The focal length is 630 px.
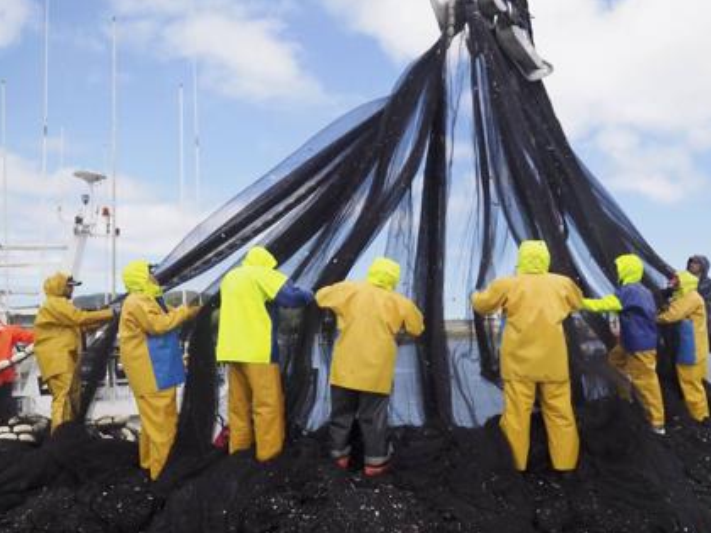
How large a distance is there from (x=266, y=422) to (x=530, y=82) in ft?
10.9

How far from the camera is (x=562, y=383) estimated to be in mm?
3930

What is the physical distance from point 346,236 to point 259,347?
39.1 inches

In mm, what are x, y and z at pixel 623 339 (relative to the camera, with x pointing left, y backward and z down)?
(-2012, -4572, 545)

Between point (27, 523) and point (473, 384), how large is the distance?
285cm

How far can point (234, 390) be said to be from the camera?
4415mm

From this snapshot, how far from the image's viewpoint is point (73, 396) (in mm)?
4974

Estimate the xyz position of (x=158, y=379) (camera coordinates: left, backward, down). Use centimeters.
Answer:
(137, -457, 79)

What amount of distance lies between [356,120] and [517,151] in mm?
1236

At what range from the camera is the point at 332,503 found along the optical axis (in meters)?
3.58

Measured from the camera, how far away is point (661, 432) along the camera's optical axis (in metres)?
4.44

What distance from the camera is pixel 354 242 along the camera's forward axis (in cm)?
446

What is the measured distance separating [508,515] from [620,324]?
6.10 ft

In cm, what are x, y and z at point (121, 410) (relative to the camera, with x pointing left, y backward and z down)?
(393, -1110, 243)

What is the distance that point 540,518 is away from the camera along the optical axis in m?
3.55

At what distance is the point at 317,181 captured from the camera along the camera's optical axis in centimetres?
474

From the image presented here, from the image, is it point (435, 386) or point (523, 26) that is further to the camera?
point (523, 26)

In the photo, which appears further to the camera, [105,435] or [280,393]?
[105,435]

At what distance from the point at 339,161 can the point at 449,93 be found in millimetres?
987

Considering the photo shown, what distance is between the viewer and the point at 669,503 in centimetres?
348

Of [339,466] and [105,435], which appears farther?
[105,435]
